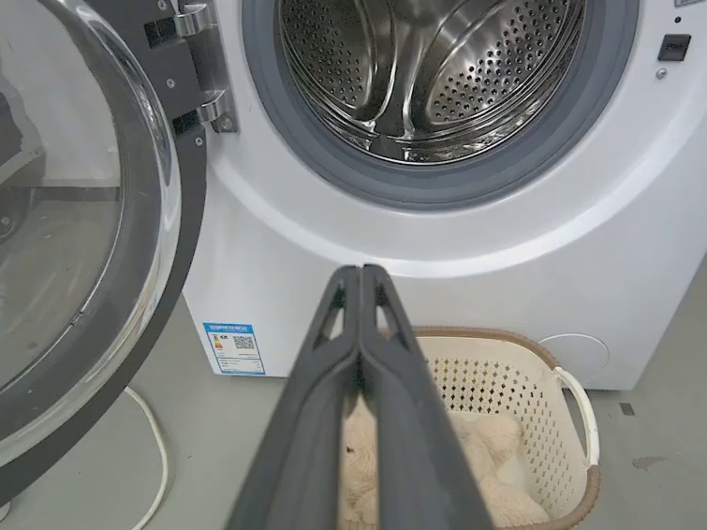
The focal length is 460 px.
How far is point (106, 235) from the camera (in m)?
0.36
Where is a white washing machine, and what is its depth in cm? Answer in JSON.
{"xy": [615, 28], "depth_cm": 37.9}
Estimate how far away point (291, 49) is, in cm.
47.1
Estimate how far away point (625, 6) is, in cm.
36.8
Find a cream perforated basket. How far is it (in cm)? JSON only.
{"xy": [499, 375], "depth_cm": 59.3}
